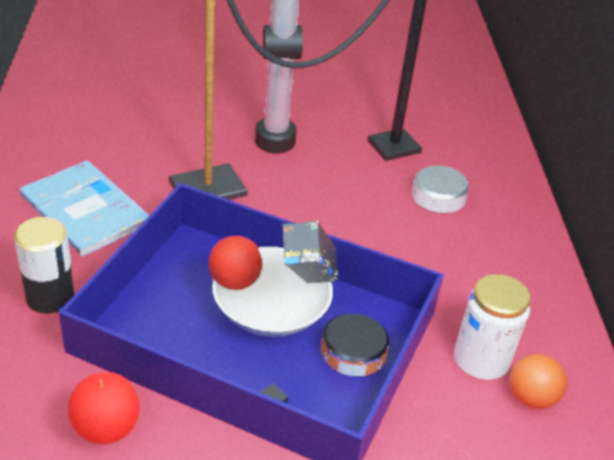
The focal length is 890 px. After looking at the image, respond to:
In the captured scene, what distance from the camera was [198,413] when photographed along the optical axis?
3.502ft

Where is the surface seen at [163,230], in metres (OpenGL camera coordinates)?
(-0.207, 0.000, -1.276)

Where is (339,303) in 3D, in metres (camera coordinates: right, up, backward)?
(0.044, -0.101, -1.229)

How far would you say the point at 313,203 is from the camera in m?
1.397

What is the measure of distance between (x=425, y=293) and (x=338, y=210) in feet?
0.782

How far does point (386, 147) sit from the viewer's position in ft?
4.934

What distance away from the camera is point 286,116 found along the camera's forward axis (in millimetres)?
1465

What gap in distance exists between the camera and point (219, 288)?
46.45 inches

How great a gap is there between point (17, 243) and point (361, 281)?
46.9 cm

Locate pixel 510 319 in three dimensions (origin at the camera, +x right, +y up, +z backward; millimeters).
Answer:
(242, -108, -1082)

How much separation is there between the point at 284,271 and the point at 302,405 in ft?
0.715

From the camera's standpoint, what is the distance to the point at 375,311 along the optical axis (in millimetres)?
1223

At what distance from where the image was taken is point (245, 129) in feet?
5.052

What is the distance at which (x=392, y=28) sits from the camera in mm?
1858

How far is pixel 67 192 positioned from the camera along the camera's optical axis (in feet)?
4.422
